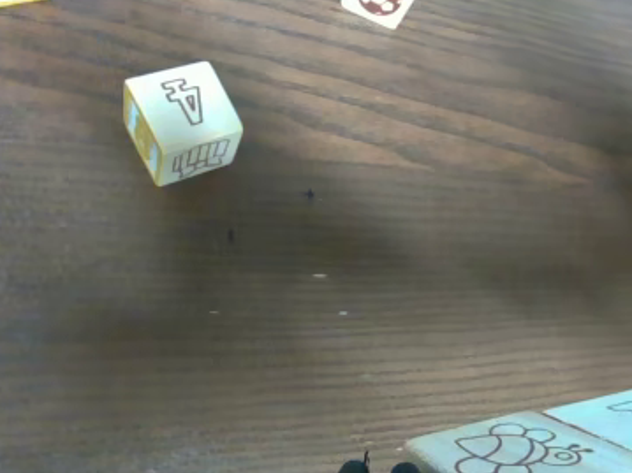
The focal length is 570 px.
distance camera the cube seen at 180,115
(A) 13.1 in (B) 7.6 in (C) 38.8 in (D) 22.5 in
B
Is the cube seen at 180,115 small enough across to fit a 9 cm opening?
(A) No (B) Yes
B
